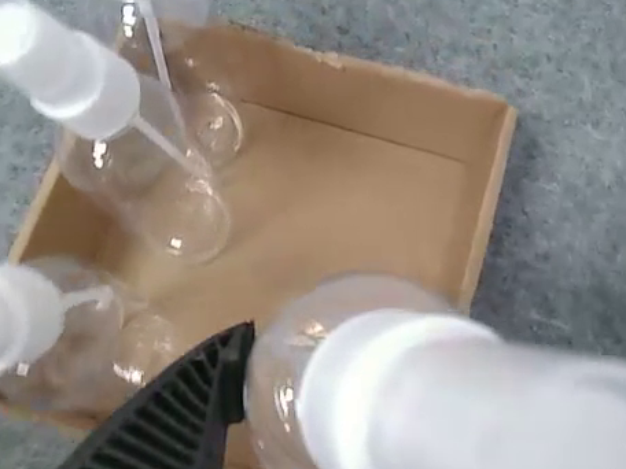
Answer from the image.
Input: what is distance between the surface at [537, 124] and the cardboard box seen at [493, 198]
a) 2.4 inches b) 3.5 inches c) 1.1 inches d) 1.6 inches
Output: b)
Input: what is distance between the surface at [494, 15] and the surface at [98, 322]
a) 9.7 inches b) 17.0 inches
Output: a)
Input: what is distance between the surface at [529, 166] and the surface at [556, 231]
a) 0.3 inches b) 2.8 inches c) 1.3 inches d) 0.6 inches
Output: c)
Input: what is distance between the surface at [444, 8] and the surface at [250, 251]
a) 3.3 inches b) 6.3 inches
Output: b)
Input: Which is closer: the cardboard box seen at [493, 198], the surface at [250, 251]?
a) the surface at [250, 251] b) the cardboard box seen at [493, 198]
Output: b)
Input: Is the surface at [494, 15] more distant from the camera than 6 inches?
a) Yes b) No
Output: a)
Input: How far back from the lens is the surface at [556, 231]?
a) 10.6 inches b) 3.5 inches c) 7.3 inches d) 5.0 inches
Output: a)
